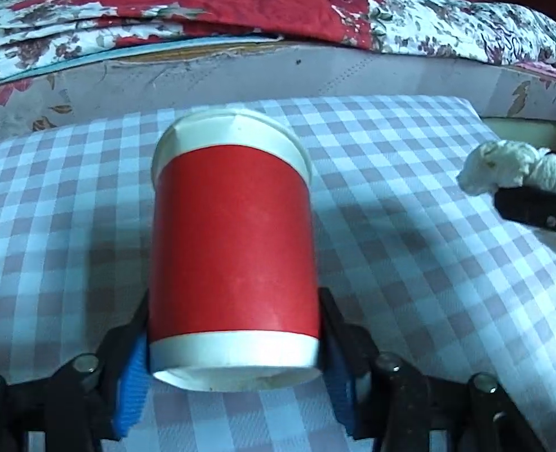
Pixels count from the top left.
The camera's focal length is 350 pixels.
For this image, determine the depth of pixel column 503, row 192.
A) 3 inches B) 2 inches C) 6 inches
C
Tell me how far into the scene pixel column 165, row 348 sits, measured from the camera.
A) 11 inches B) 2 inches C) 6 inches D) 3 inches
D
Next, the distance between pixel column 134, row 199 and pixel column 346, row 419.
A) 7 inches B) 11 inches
A
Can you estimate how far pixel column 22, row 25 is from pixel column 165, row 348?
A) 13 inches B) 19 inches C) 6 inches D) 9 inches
A
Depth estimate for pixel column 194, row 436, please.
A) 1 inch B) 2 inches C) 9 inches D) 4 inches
D
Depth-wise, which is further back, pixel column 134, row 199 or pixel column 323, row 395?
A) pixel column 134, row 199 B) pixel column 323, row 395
A
